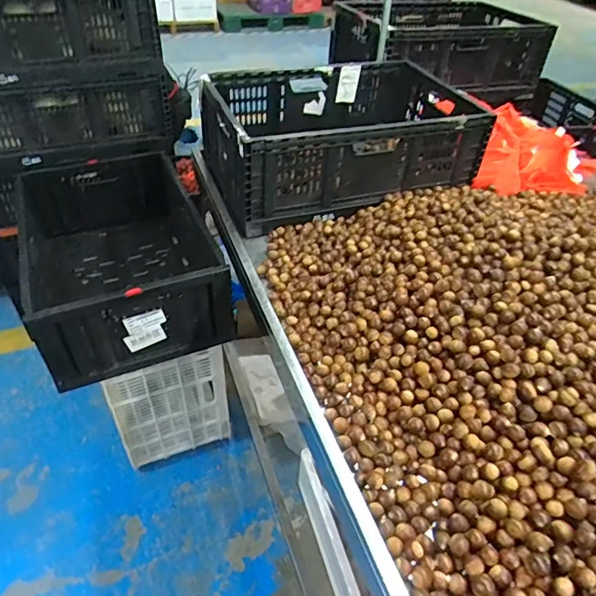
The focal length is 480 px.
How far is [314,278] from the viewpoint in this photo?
923mm

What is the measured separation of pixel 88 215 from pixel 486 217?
1048mm

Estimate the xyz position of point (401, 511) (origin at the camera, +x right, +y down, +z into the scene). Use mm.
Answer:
(132, 272, 613)

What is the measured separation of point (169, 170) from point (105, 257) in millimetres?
301

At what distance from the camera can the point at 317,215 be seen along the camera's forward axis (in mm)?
1084

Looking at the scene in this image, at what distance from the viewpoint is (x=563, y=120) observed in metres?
1.880

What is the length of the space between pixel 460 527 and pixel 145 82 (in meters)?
1.233

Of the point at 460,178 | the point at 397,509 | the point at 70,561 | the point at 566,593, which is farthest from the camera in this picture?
the point at 70,561

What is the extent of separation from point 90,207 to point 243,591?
1131 millimetres

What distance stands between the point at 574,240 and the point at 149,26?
1.091 meters

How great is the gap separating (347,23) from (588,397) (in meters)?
1.242

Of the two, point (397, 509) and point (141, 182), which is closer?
point (397, 509)

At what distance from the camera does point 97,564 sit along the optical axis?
4.351ft

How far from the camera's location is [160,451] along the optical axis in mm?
1516

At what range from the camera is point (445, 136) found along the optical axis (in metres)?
1.043

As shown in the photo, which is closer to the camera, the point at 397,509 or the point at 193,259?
the point at 397,509

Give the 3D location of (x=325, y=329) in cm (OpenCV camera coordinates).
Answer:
(4.6, 5.3, 82.4)

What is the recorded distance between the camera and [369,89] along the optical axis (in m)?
1.295

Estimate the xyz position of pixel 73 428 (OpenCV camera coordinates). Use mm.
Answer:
(-736, 425, 1577)

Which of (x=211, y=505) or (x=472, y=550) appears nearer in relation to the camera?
(x=472, y=550)

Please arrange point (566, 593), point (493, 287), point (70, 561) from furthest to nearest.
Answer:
point (70, 561) → point (493, 287) → point (566, 593)

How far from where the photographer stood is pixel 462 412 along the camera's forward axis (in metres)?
0.695

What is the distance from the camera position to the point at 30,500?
4.695 feet
